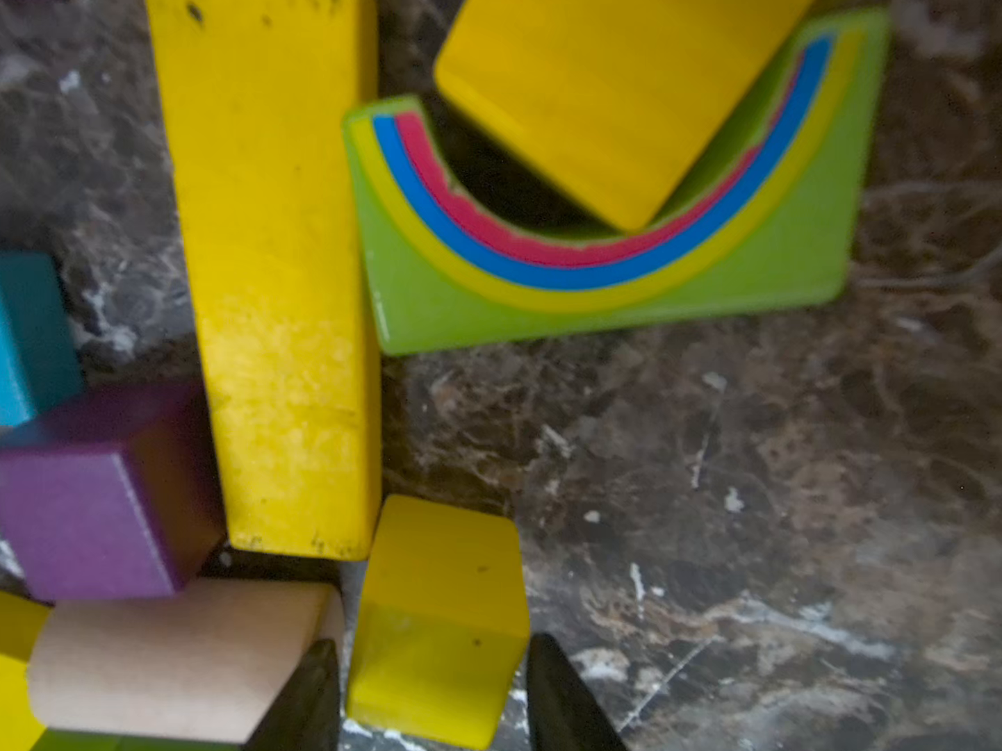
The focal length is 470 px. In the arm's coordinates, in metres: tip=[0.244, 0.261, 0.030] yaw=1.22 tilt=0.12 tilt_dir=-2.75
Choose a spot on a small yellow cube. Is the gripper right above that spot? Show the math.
Small yellow cube: at (438, 560)
Going straight down, the gripper lands at: (434, 661)
Error right in the image ≈ 0.001 m
Error up in the image ≈ 0.022 m
Image right, in the arm's axes = (cos(yaw), sin(yaw)) = (cos(1.22), sin(1.22)) = (0.344, 0.939)
Image up, in the arm's axes = (-sin(yaw), cos(yaw)) = (-0.939, 0.344)
Move = error right × image right + error up × image up = 0.001 × (0.344, 0.939) + 0.022 × (-0.939, 0.344) = (-0.020, 0.009) m
Goal = tip + move = (0.244, 0.261) + (-0.020, 0.009) = (0.224, 0.270) m
Length of the move = √((-0.020)² + 0.009²) = 0.022 m
Lined up (within 0.02 m)? 0.022 ≥ 0.02, so no
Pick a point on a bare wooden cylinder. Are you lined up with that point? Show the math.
Bare wooden cylinder: at (178, 661)
Going straight down, the gripper lands at: (434, 661)
Error right in the image ≈ -0.052 m
Error up in the image ≈ 0.000 m
Image right, in the arm's axes = (cos(yaw), sin(yaw)) = (cos(1.22), sin(1.22)) = (0.344, 0.939)
Image up, in the arm's axes = (-sin(yaw), cos(yaw)) = (-0.939, 0.344)
Move = error right × image right + error up × image up = -0.052 × (0.344, 0.939) + 0.000 × (-0.939, 0.344) = (-0.018, -0.049) m
Goal = tip + move = (0.244, 0.261) + (-0.018, -0.049) = (0.226, 0.212) m
Length of the move = √((-0.018)² + (-0.049)²) = 0.052 m
Lined up (within 0.02 m)? 0.052 ≥ 0.02, so no
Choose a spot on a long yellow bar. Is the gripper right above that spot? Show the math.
Long yellow bar: at (281, 270)
Going straight down, the gripper lands at: (434, 661)
Error right in the image ≈ -0.024 m
Error up in the image ≈ 0.072 m
Image right, in the arm's axes = (cos(yaw), sin(yaw)) = (cos(1.22), sin(1.22)) = (0.344, 0.939)
Image up, in the arm's axes = (-sin(yaw), cos(yaw)) = (-0.939, 0.344)
Move = error right × image right + error up × image up = -0.024 × (0.344, 0.939) + 0.072 × (-0.939, 0.344) = (-0.076, 0.002) m
Goal = tip + move = (0.244, 0.261) + (-0.076, 0.002) = (0.168, 0.263) m
Length of the move = √((-0.076)² + 0.002²) = 0.076 m
Lined up (within 0.02 m)? 0.076 ≥ 0.02, so no
